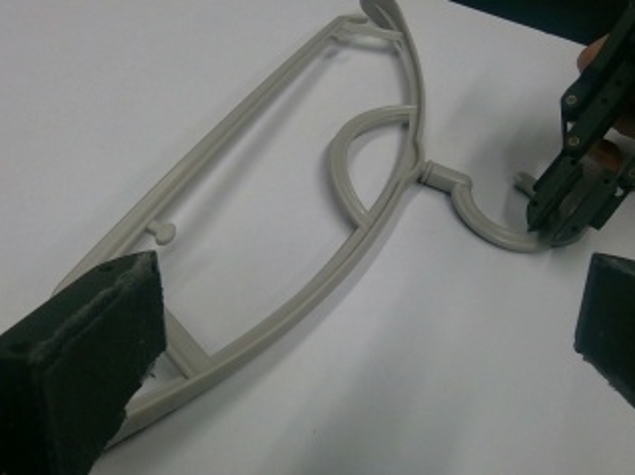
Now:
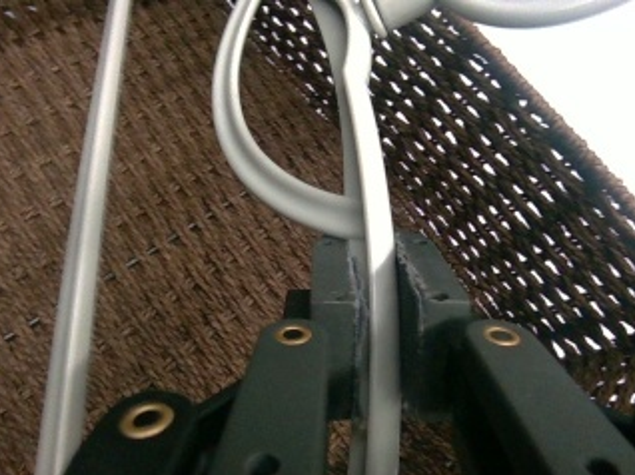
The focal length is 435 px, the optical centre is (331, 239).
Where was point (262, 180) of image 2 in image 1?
moved
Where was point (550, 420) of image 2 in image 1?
on the gripper
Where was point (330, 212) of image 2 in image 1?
moved
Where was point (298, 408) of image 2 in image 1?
on the gripper
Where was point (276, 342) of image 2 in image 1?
on the gripper
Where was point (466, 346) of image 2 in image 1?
on the gripper
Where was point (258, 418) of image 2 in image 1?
on the gripper
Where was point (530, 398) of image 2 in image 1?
on the gripper
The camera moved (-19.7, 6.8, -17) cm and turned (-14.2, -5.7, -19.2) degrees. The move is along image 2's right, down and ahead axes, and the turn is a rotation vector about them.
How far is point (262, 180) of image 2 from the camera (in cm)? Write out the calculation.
Match in image 1: it moved, so can't triangulate
Depth: about 11.4 cm
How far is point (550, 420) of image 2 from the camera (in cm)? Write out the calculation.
Match in image 1: it moves with the camera, so can't triangulate
Depth: about 5.2 cm
